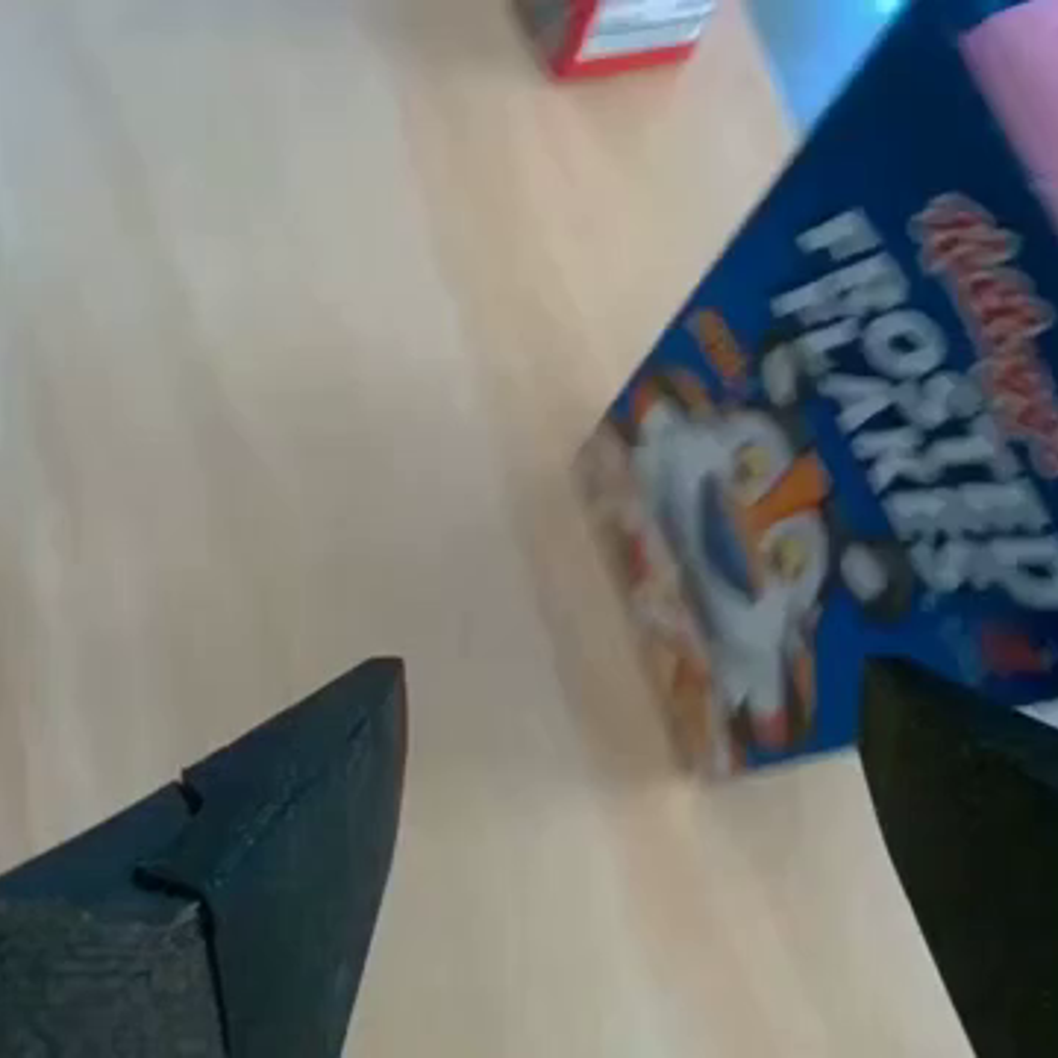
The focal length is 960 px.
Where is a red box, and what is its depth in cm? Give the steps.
Pixel: (642, 42)
Edge pixels: (536, 39), (695, 39)
Apparent span = 695 − 536 = 159 px
Actual span ≈ 4.1 cm
Distance from the camera = focal length × actual span / apparent span = 960 × 4.1 / 159 = 24.8 cm
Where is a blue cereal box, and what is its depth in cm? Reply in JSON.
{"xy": [1035, 439], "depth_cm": 9.5}
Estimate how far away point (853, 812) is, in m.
0.19
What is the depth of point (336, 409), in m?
0.19
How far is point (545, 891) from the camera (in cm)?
17.0
